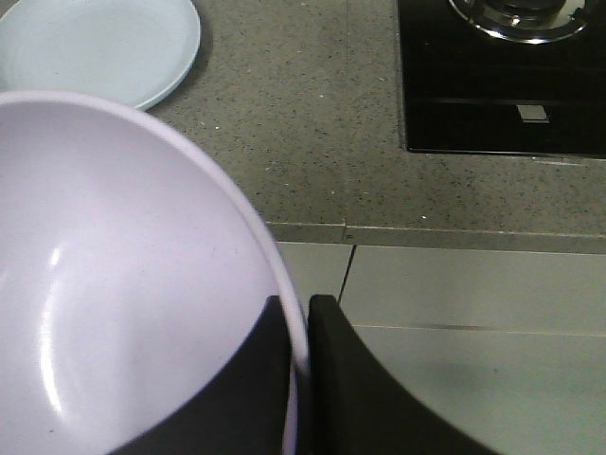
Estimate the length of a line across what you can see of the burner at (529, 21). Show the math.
True span: about 13.7 cm
Edges: (467, 21), (586, 21)
Span in the image = 586 - 467 = 119 px
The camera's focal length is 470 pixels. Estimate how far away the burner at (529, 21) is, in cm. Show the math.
Depth = focal length * true span / span in the image = 470 * 13.7 / 119 = 54.1 cm
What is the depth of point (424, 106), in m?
0.496
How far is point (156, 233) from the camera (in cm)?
15.1
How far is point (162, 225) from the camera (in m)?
0.149
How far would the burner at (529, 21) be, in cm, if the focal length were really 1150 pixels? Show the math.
Depth = focal length * true span / span in the image = 1150 * 13.7 / 119 = 132.4 cm
